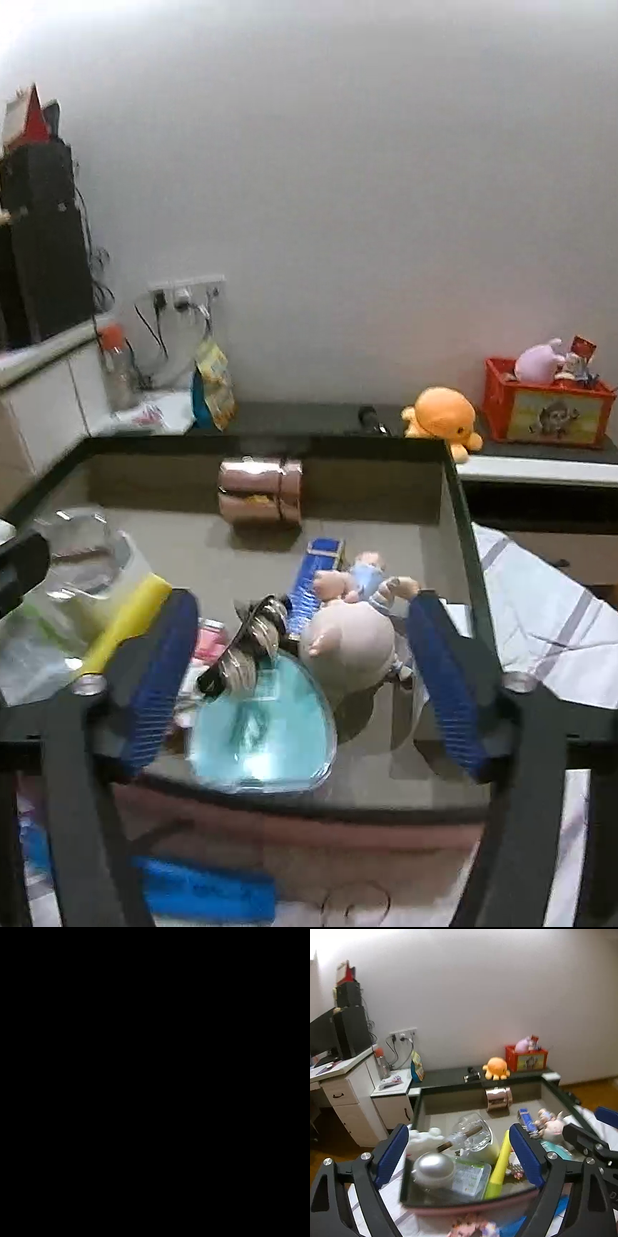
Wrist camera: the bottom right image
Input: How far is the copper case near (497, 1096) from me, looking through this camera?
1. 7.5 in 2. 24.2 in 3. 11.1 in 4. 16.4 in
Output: 3.
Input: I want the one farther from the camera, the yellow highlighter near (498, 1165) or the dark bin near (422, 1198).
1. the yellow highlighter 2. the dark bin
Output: 1.
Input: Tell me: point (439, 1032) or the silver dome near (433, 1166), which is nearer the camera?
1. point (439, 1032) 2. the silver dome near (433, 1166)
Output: 2.
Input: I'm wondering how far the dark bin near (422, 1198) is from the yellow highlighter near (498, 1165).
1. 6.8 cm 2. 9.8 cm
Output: 2.
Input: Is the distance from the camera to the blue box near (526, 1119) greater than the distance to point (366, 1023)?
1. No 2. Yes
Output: 1.
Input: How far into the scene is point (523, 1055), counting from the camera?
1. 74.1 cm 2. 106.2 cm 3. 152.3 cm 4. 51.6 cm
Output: 2.
